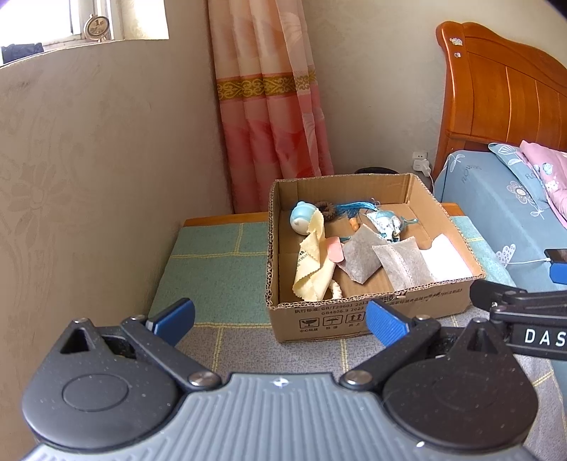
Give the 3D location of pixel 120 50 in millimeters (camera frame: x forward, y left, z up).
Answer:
(247, 224, 263)

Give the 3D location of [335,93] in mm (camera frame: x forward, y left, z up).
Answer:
(1009, -237, 626)

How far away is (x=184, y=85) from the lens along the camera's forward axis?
47.9 centimetres

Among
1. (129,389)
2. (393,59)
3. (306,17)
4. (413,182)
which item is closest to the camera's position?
(129,389)

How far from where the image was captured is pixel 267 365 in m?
0.270

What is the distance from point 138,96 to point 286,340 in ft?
1.315

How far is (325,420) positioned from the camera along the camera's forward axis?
0.153ft

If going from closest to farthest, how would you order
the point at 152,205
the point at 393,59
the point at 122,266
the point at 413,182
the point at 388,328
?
1. the point at 388,328
2. the point at 122,266
3. the point at 152,205
4. the point at 413,182
5. the point at 393,59

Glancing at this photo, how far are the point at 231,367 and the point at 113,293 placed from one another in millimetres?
169

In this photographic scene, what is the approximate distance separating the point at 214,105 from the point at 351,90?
644mm

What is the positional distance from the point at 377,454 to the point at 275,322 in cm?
22.3

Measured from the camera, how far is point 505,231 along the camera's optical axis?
60.8 cm

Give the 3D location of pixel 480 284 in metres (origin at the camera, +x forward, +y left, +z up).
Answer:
(0.089, -0.086, -0.020)

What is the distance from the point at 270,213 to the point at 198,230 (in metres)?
0.169

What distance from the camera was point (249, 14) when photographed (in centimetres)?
53.2

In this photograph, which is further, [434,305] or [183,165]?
[183,165]

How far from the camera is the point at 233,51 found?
0.601m

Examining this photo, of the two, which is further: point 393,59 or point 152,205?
point 393,59

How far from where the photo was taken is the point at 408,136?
1.109m

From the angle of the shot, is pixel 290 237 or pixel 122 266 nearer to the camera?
pixel 122 266

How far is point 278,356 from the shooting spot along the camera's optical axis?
276mm

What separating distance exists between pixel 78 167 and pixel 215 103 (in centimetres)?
57.6

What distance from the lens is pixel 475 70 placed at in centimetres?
72.4
